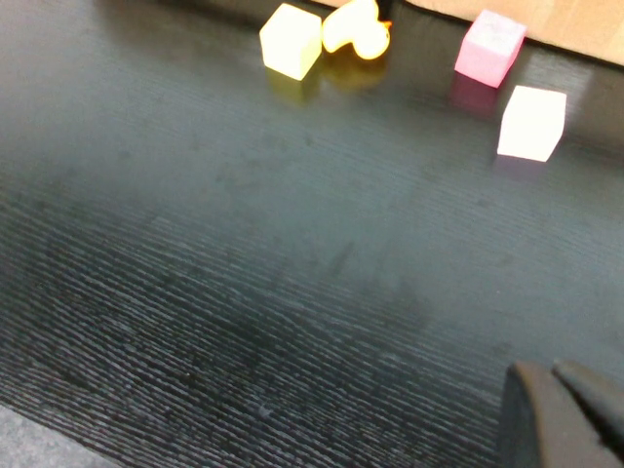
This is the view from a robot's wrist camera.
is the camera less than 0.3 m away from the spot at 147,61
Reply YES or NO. NO
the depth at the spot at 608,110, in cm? around 47.8 cm
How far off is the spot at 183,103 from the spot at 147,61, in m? around 0.054 m
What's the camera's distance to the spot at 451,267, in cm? around 41.9 cm
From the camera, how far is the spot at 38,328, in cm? around 40.1 cm
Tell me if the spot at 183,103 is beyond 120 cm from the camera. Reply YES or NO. NO
